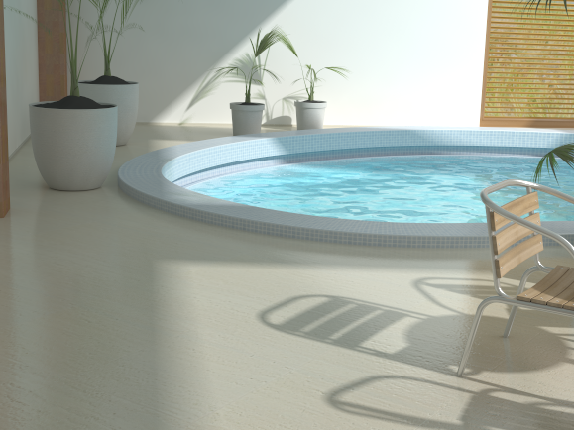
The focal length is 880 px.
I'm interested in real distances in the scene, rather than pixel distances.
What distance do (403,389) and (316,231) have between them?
228cm

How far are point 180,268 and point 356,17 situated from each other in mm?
7189

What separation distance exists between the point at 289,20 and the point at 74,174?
520 centimetres

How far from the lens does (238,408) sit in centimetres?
314

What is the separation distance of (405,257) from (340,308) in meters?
1.08

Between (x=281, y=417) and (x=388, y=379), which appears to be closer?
(x=281, y=417)

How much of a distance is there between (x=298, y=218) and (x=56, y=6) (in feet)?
19.4

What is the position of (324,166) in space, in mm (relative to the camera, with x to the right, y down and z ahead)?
(429, -545, 9937)

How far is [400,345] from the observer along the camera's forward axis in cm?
378

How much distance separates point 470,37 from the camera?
1159 centimetres

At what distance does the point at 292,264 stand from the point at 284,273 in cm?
21

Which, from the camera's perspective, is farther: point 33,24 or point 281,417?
point 33,24

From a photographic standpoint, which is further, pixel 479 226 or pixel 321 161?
pixel 321 161

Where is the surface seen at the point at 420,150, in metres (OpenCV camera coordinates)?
(1.70, -0.83, 11.09)

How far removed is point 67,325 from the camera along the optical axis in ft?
12.9

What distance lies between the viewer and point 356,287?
4575mm

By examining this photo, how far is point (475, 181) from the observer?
30.4ft

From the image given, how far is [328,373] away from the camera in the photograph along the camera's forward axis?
3.46 meters

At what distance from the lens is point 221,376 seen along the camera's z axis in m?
3.41

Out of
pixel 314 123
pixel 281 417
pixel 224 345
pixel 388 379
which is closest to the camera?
pixel 281 417

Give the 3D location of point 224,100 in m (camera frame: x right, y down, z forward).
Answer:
(-0.79, -1.46, 11.27)

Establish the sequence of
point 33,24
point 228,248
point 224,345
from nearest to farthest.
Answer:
1. point 224,345
2. point 228,248
3. point 33,24

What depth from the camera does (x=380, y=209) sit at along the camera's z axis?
775 cm
